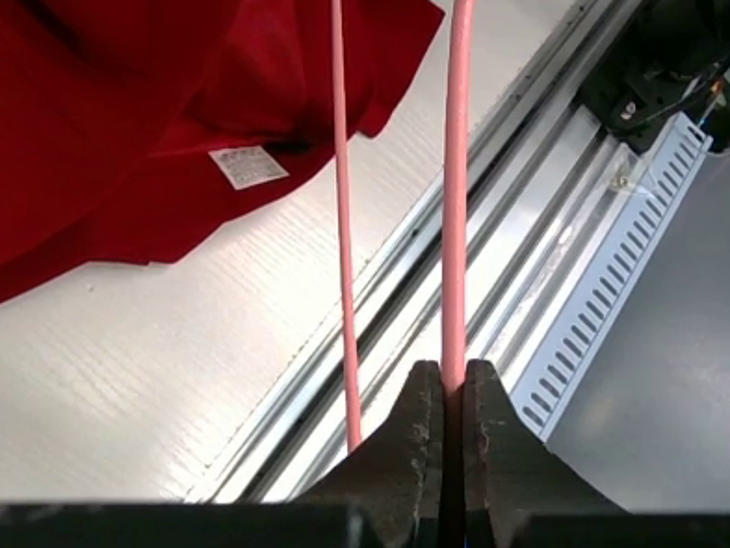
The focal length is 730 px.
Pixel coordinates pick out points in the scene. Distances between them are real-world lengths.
The straight-line distance between the point at (541, 387) and the point at (587, 114) is 207 millimeters.
Out of the point at (721, 207) and the point at (541, 387), closest to the camera is the point at (541, 387).
Seen from the camera, the point at (496, 485) lies at a depth of 80 millimeters.
